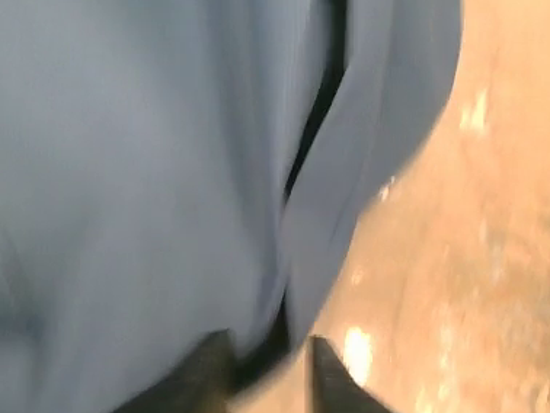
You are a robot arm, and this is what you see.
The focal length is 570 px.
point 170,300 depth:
0.159 meters.
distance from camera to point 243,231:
0.159 meters.
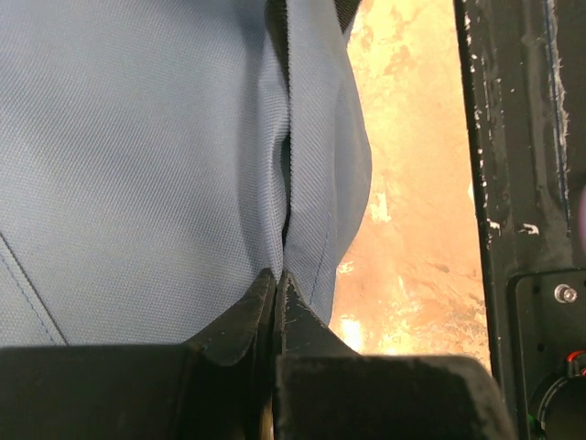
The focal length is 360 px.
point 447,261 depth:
0.251 meters.
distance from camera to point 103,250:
0.142 meters.
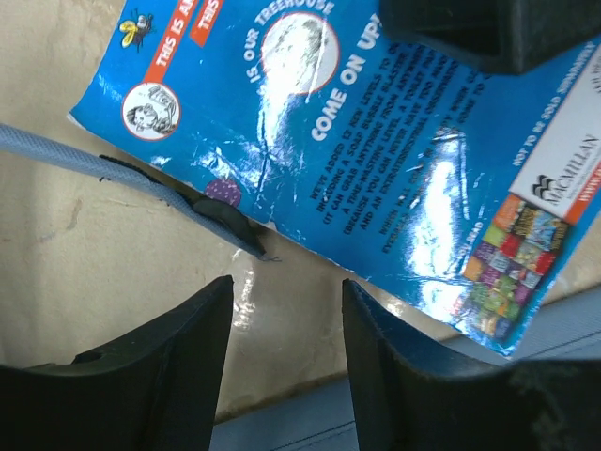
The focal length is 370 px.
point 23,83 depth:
0.171 meters.
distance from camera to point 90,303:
0.187 meters.
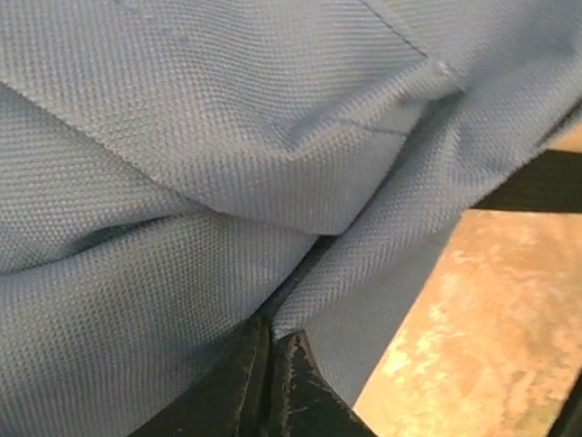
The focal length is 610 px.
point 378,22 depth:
0.132 meters.
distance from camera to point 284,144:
0.122 meters.
